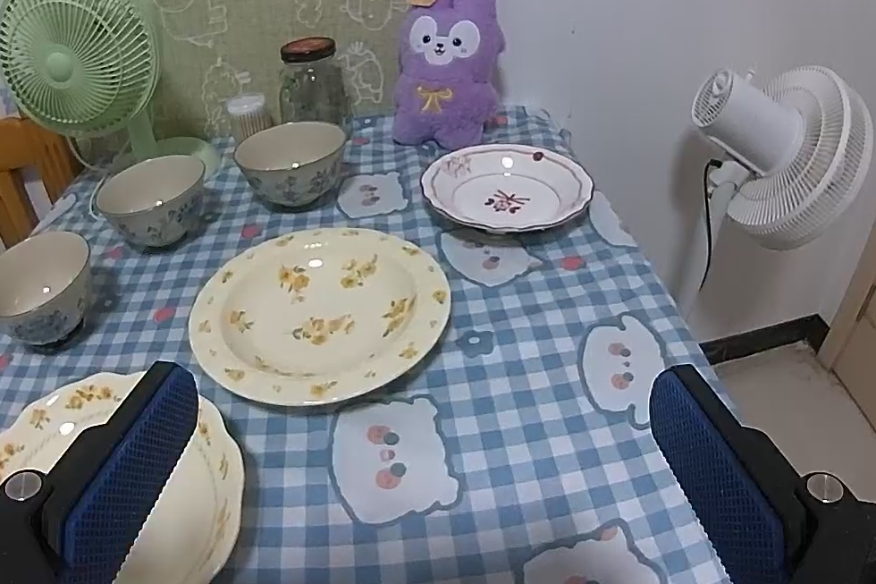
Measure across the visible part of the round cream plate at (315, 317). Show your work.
Real size ≈ 20.4 cm
Edge pixels: (191, 348), (447, 284)
Size in the image = √((447 − 191)² + (348 − 284)²) = 264 px
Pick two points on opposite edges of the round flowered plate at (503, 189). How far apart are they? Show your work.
Real size ≈ 17.4 cm
Edge pixels: (423, 189), (592, 189)
Size in the image = 592 − 423 = 169 px
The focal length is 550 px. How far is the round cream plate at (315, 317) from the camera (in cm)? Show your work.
Distance from the camera = focal length × real size ÷ size in the image = 550 × 20.4 ÷ 264 = 42.5 cm
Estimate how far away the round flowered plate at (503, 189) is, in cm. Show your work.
Distance from the camera = focal length × real size ÷ size in the image = 550 × 17.4 ÷ 169 = 56.6 cm
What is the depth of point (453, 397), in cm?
37.4
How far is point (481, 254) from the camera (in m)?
0.51
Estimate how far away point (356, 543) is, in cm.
28.1
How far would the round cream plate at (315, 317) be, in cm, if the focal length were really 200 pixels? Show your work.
Distance from the camera = focal length × real size ÷ size in the image = 200 × 20.4 ÷ 264 = 15.5 cm
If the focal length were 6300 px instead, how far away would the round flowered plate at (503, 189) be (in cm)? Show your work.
Distance from the camera = focal length × real size ÷ size in the image = 6300 × 17.4 ÷ 169 = 648.6 cm
